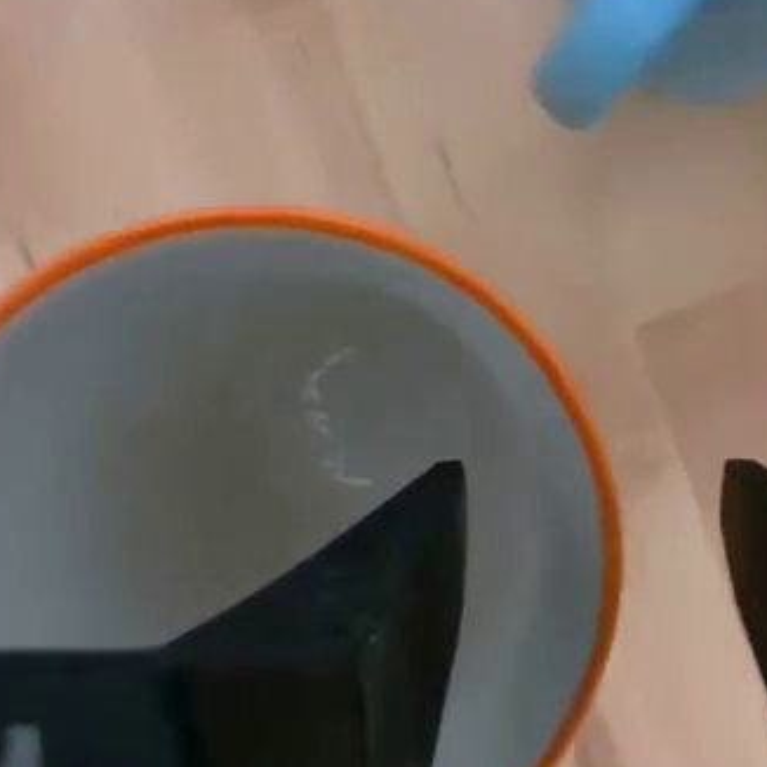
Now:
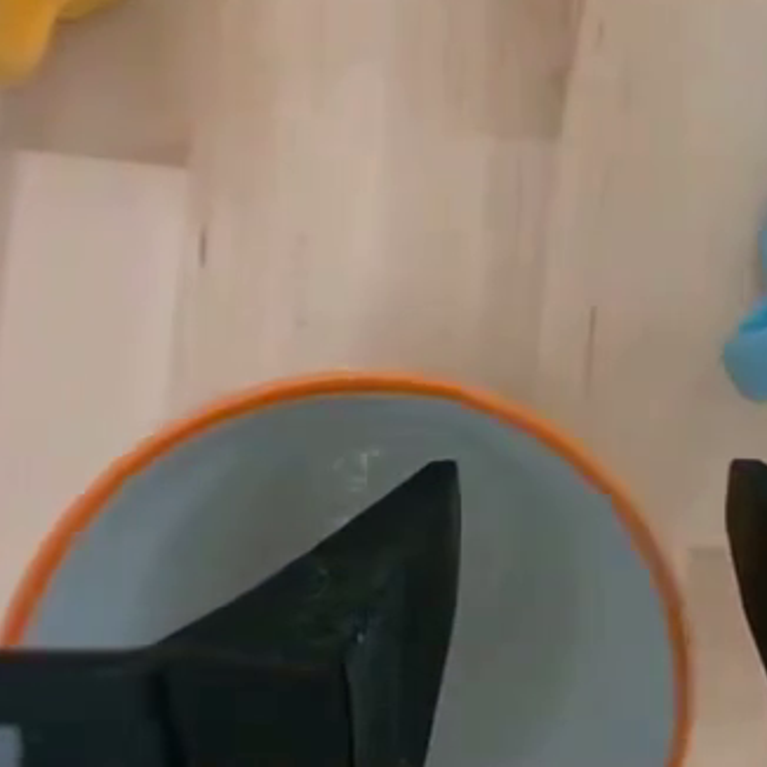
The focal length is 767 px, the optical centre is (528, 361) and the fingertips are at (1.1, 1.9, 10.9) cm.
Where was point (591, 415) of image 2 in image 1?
[490, 251]
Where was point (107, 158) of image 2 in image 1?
out of view
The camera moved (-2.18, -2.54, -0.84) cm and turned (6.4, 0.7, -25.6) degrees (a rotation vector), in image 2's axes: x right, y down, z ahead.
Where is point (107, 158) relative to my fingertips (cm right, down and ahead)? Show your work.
Match in image 1: out of view, so can't triangulate
Depth by eye ≈ 18.8 cm
Right of the camera = (x − centre x) × depth / focal length = (107 − 528) × 18.8 / 767 = -10.3 cm
Down from the camera = (y − centre y) × depth / focal length = (158 − 361) × 18.8 / 767 = -5.0 cm
Offset = (right, down, depth) − fingertips = (-10.3, -5.0, 18.8) − (1.1, 1.9, 10.9) = (-11.4, -6.9, 7.9) cm
Between the fingers? no
